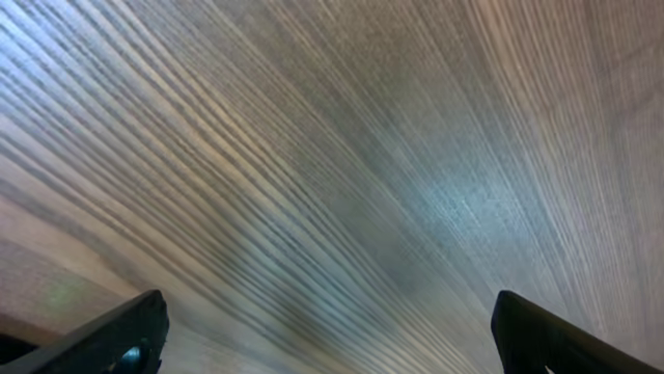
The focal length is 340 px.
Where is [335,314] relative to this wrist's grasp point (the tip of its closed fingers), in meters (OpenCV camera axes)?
(0.003, 0.069, 0.178)

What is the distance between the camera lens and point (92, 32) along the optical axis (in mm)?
139

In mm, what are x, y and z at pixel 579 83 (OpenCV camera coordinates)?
(139, -59, 188)

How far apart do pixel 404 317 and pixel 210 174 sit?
20.5 cm

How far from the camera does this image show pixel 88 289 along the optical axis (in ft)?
0.717

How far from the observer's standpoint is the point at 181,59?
0.150m

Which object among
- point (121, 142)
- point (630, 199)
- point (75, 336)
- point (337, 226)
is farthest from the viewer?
point (630, 199)

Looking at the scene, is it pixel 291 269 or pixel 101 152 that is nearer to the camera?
pixel 101 152

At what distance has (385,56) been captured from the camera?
6.43 inches

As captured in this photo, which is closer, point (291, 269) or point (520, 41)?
point (520, 41)

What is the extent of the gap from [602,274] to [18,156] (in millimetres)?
432

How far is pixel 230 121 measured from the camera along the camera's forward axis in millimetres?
170

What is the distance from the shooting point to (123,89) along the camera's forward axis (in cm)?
15.4

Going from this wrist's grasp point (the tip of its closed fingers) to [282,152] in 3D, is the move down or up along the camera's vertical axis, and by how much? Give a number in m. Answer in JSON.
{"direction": "up", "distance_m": 0.053}

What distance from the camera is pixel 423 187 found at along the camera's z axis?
0.698ft

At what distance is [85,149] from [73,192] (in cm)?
3.0

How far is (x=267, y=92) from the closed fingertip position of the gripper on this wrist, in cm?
11.1

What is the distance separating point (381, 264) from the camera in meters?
0.247

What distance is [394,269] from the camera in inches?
9.95

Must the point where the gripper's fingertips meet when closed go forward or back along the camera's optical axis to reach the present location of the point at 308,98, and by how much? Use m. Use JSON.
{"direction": "forward", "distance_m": 0.074}

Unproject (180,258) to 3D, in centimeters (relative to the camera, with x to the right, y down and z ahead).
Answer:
(-9.8, 4.5, 21.5)

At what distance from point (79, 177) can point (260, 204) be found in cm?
9.5

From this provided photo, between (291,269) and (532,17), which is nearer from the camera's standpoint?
(532,17)

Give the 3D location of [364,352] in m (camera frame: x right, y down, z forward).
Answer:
(0.029, 0.154, 0.313)

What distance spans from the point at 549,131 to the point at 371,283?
0.517 ft

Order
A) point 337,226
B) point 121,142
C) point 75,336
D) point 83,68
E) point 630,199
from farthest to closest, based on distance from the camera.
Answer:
1. point 630,199
2. point 337,226
3. point 121,142
4. point 83,68
5. point 75,336

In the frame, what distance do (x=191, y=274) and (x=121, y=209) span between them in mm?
63
